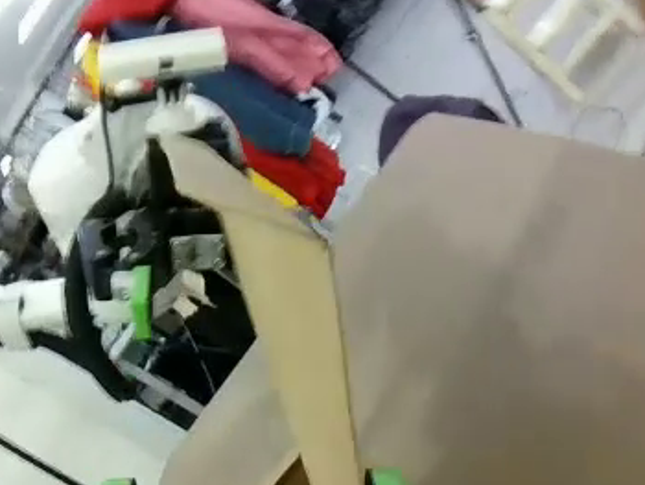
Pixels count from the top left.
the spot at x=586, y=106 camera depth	2.1 m.
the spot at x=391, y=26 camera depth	5.3 m.
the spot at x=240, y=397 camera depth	0.8 m.
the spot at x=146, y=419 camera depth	2.0 m.
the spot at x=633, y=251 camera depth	0.4 m.
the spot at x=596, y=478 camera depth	0.3 m.
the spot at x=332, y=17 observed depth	6.5 m.
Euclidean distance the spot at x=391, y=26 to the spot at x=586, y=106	3.5 m.
